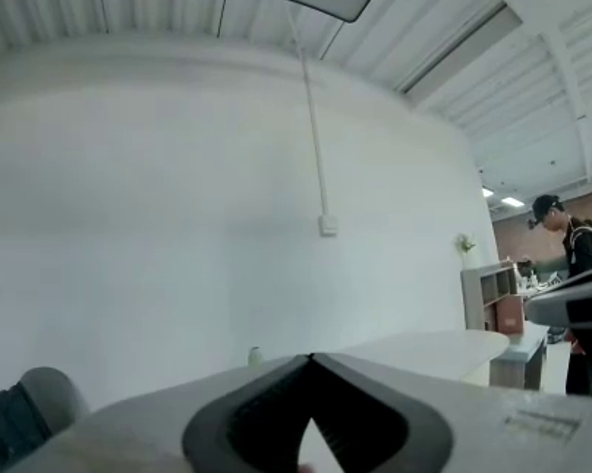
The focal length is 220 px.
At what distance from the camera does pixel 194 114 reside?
0.904 meters

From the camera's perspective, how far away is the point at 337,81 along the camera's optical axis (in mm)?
1343

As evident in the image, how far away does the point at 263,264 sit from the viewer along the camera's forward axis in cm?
88.5

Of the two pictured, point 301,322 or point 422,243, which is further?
point 422,243

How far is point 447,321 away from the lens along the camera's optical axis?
1251mm

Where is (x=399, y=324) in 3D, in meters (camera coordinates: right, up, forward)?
(0.559, -0.479, 1.084)

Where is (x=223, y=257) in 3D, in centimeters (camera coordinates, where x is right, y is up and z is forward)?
(-28.0, -7.9, 83.1)

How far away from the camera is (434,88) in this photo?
1.368 m

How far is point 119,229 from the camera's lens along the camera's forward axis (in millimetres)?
701

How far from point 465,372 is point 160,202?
121.0 centimetres

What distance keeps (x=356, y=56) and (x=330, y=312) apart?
169.5cm

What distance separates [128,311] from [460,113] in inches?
119.88

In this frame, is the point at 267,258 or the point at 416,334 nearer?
the point at 267,258

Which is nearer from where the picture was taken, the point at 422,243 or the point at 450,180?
the point at 422,243

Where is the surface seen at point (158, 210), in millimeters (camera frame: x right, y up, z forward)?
(-526, 102, 772)

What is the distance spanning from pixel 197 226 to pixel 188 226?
0.110ft

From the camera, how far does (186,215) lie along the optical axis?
81.0 cm

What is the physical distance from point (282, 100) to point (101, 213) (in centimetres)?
102.9

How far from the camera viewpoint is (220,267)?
81.8 centimetres

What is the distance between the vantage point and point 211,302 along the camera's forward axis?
777 mm

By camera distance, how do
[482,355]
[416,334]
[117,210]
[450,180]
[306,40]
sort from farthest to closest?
[450,180] → [306,40] → [416,334] → [117,210] → [482,355]

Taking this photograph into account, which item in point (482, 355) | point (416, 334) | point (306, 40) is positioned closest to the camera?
point (482, 355)

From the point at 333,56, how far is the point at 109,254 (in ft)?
5.747
